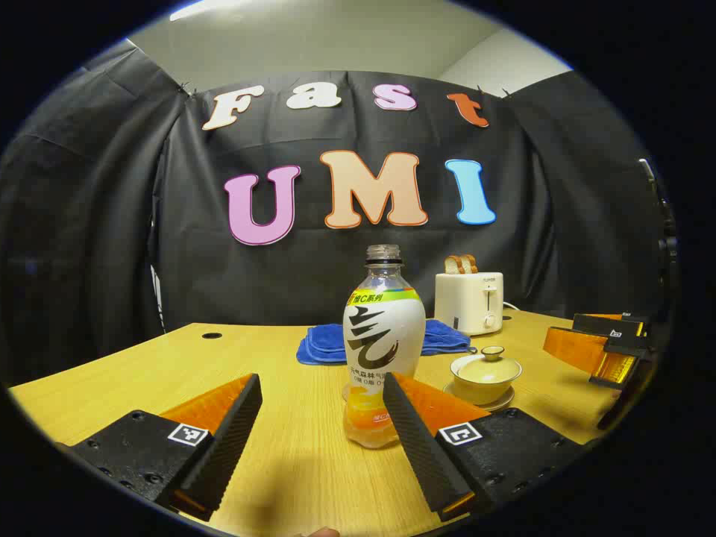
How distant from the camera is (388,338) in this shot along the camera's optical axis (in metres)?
0.158

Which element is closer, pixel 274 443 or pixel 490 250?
pixel 274 443

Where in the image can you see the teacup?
(485, 377)

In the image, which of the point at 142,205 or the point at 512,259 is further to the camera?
the point at 512,259

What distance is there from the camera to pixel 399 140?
76.9 cm

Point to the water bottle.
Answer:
[383,335]

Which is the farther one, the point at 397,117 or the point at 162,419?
the point at 397,117

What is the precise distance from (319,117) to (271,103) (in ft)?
0.787

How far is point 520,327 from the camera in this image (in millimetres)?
500

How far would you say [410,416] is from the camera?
9.5 centimetres

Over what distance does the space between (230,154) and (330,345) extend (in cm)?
81.3

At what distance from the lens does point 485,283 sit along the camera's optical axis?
48.3cm

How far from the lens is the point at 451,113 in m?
0.811

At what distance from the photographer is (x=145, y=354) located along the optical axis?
316 mm

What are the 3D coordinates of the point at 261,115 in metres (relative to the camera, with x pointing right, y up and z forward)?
(-0.357, 0.706, 0.715)

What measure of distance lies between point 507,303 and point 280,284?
2.627ft

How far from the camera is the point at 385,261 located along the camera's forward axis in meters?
0.178

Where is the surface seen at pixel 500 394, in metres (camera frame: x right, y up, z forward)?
(0.165, -0.153, 0.193)

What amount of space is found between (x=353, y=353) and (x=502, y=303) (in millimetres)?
478
